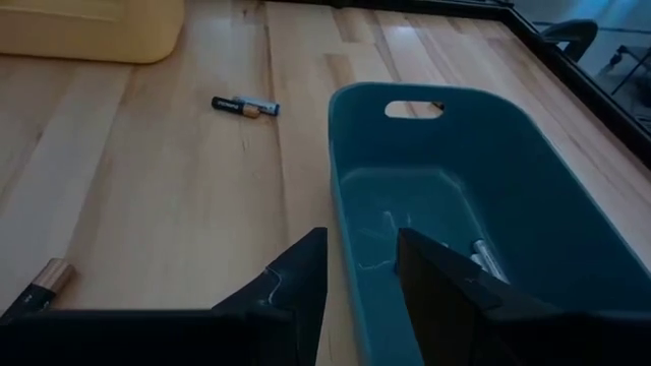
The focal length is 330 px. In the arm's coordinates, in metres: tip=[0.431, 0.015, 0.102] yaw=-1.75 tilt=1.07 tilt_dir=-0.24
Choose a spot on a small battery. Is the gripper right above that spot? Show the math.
Small battery: at (270, 108)
Spot straight below the gripper: (322, 338)
Gap right in the image ≈ -0.054 m
Gap up in the image ≈ 0.195 m
Image right, in the arm's axes = (cos(yaw), sin(yaw)) = (cos(-1.75), sin(-1.75)) = (-0.178, -0.984)
Image up, in the arm's axes = (-sin(yaw), cos(yaw)) = (0.984, -0.178)
Move = gap right × image right + gap up × image up = -0.054 × (-0.178, -0.984) + 0.195 × (0.984, -0.178) = (0.201, 0.018) m
New position = tip + move = (0.431, 0.015) + (0.201, 0.018) = (0.632, 0.033) m
Length of the move = √(0.201² + 0.018²) = 0.202 m
Lined up (within 0.02 m)? 0.202 ≥ 0.02, so no
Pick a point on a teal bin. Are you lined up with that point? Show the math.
Teal bin: at (460, 176)
Spot straight below the gripper: (322, 338)
Gap right in the image ≈ 0.112 m
Gap up in the image ≈ 0.131 m
Image right, in the arm's axes = (cos(yaw), sin(yaw)) = (cos(-1.75), sin(-1.75)) = (-0.178, -0.984)
Image up, in the arm's axes = (-sin(yaw), cos(yaw)) = (0.984, -0.178)
Move = gap right × image right + gap up × image up = 0.112 × (-0.178, -0.984) + 0.131 × (0.984, -0.178) = (0.109, -0.134) m
New position = tip + move = (0.431, 0.015) + (0.109, -0.134) = (0.540, -0.119) m
Length of the move = √(0.109² + (-0.134)²) = 0.173 m
Lined up (within 0.02 m)? 0.173 ≥ 0.02, so no
